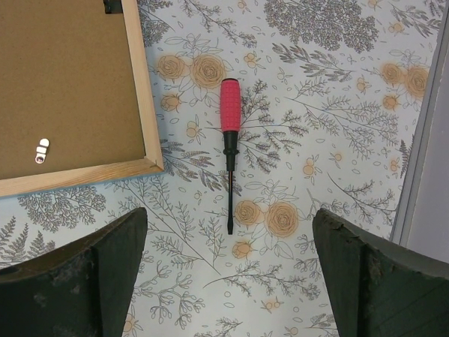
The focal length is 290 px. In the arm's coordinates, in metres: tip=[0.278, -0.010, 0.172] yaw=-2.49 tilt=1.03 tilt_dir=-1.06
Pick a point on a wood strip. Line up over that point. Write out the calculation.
Wood strip: at (148, 108)
Going straight down, the gripper lands at: (195, 218)
Gap right in the image ≈ -0.049 m
Gap up in the image ≈ 0.105 m
Image right, in the arm's axes = (cos(yaw), sin(yaw)) = (cos(-2.49), sin(-2.49)) = (-0.795, -0.606)
Image up, in the arm's axes = (-sin(yaw), cos(yaw)) = (0.606, -0.795)
Move = gap right · image right + gap up · image up = -0.049 · (-0.795, -0.606) + 0.105 · (0.606, -0.795) = (0.103, -0.054) m
Target = tip + move = (0.278, -0.010) + (0.103, -0.054) = (0.381, -0.064) m
Length of the move = √(0.103² + (-0.054)²) = 0.116 m
Lined up to begin with (within 0.02 m)? 0.116 ≥ 0.02, so no
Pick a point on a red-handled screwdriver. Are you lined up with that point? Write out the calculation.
Red-handled screwdriver: at (230, 97)
Going straight down, the gripper lands at: (195, 218)
Gap right in the image ≈ 0.032 m
Gap up in the image ≈ 0.123 m
Image right, in the arm's axes = (cos(yaw), sin(yaw)) = (cos(-2.49), sin(-2.49)) = (-0.795, -0.606)
Image up, in the arm's axes = (-sin(yaw), cos(yaw)) = (0.606, -0.795)
Move = gap right · image right + gap up · image up = 0.032 · (-0.795, -0.606) + 0.123 · (0.606, -0.795) = (0.049, -0.117) m
Target = tip + move = (0.278, -0.010) + (0.049, -0.117) = (0.327, -0.127) m
Length of the move = √(0.049² + (-0.117)²) = 0.127 m
Lined up (within 0.02 m)? 0.127 ≥ 0.02, so no
